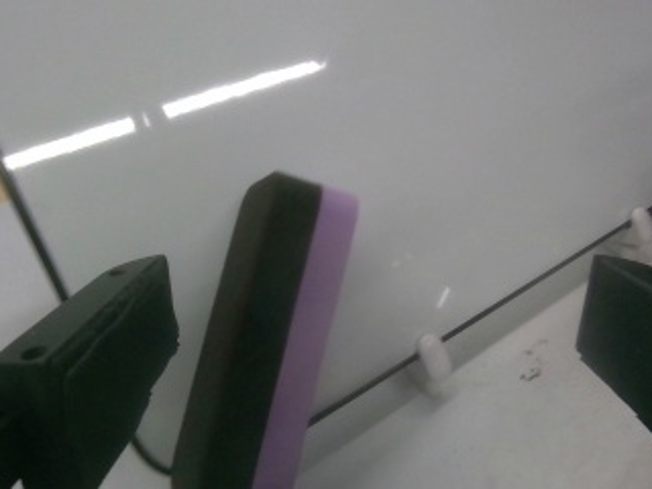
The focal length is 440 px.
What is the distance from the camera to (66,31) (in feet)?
0.489

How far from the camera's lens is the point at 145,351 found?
81mm

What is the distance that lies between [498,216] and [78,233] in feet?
0.608

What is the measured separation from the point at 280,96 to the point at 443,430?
165 mm

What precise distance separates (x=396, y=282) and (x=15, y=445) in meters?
0.157

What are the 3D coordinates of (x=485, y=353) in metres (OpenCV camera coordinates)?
(0.085, 0.058, 0.233)

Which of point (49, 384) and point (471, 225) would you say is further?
point (471, 225)

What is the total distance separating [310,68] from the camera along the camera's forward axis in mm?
183

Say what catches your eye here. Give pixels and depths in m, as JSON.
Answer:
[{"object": "eraser", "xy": [276, 345], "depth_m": 0.123}]

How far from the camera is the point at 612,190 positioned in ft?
0.848

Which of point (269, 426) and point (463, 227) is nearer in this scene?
point (269, 426)

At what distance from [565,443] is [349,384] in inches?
4.12

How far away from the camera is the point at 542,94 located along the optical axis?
0.236 meters

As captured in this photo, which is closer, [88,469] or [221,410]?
[88,469]

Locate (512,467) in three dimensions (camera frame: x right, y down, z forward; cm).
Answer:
(8.2, 9.8, 19.3)

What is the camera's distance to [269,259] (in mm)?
125

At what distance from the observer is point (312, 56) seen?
0.183m

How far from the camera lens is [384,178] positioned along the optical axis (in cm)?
19.5
